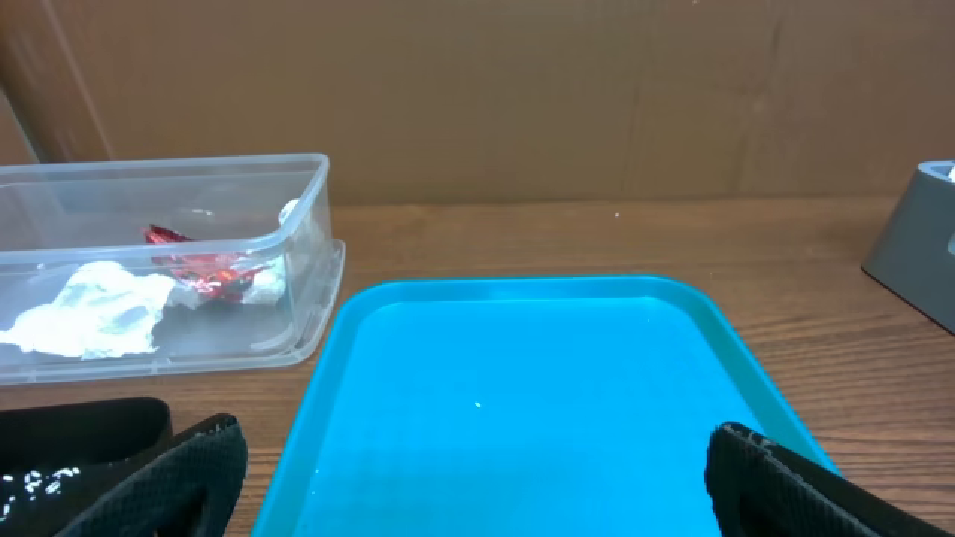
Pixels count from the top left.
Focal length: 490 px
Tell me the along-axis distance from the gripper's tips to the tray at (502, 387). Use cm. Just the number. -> 19.3
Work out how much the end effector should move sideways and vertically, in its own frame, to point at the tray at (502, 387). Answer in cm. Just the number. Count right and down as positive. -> +1.5, +14.6
